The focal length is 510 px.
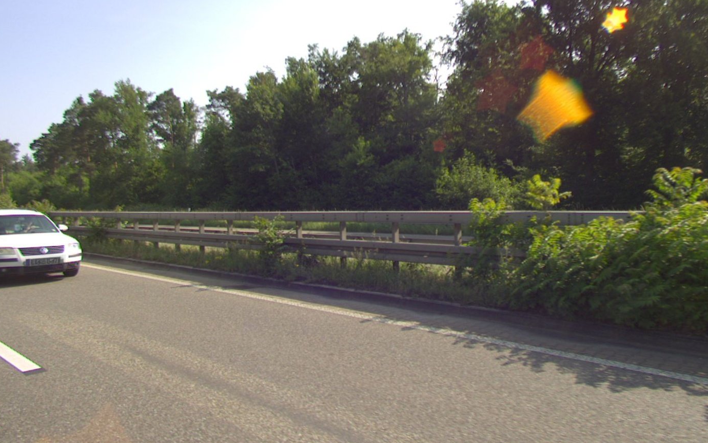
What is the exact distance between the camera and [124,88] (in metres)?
77.3

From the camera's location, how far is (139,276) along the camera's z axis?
37.2ft

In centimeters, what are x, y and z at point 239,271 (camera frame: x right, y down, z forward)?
(-235, 100, 1068)

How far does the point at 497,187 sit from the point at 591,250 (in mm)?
30090

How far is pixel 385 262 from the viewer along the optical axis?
9.28 m

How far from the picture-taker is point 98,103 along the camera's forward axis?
78.9 meters

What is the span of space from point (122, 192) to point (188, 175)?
1429cm

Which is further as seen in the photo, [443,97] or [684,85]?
[443,97]

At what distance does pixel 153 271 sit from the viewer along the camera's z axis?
12.5 m

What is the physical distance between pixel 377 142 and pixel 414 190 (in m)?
6.69

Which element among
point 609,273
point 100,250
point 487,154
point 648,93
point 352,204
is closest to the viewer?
point 609,273

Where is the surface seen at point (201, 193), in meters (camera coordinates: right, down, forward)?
(-20.40, -3.68, 69.30)

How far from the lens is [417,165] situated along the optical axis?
4025 centimetres

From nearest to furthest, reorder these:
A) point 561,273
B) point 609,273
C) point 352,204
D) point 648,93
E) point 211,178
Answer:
1. point 609,273
2. point 561,273
3. point 648,93
4. point 352,204
5. point 211,178

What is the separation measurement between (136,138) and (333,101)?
41290 mm

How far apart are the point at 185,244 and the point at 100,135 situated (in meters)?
71.1

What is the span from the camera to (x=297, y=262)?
36.0 ft

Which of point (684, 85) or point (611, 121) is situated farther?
point (684, 85)

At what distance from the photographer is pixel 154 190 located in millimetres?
73713

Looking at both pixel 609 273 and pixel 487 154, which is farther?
pixel 487 154

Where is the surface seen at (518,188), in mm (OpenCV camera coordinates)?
(13329, -2638, 40776)

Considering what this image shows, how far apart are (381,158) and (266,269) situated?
36122 millimetres

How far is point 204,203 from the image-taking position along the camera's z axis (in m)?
67.2
